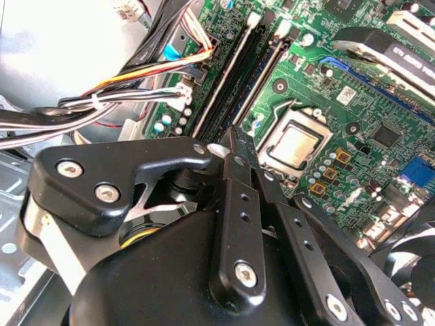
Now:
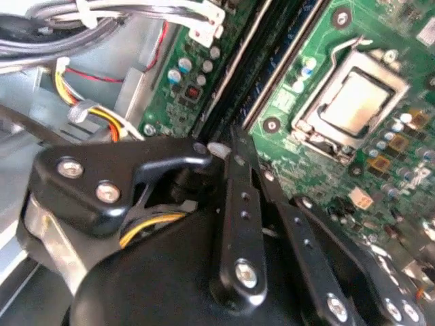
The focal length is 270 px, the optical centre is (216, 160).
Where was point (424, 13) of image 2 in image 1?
[339, 83]
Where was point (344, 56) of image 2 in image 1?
[283, 112]
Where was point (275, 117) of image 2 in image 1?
hidden
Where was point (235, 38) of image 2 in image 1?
[203, 99]
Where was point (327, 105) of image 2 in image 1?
[274, 146]
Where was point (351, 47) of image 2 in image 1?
[288, 106]
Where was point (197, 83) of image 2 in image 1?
[176, 132]
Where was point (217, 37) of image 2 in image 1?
[188, 104]
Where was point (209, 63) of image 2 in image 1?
[184, 119]
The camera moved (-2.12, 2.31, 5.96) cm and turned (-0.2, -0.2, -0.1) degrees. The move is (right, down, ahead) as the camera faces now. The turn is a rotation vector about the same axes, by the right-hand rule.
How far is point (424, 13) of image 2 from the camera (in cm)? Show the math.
In image 1: (339, 83)
Lens distortion: small
With the camera's turn undone = (339, 83) rotated by (0.2, 0.2, 0.1) degrees = (340, 82)
Parallax in x = 340 - 424 = -84 px
Pixels from centre = 340 - 216 = 124 px
Depth = (focal length * move right - pixels from centre * move ahead) / parallax = (270 * (-2.12) - 124 * 5.96) / (-84) = (-572.4 - 739.04) / (-84) = -1311.44 / (-84) = 15.6 cm
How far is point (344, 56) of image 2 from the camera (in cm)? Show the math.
In image 1: (283, 112)
Lens distortion: small
With the camera's turn undone = (283, 112) rotated by (0.2, 0.2, 0.1) degrees = (284, 111)
Parallax in x = 284 - 344 = -60 px
Pixels from centre = 284 - 216 = 68 px
Depth = (focal length * move right - pixels from centre * move ahead) / parallax = (270 * (-2.12) - 68 * 5.96) / (-60) = (-572.4 - 405.28) / (-60) = -977.68 / (-60) = 16.3 cm
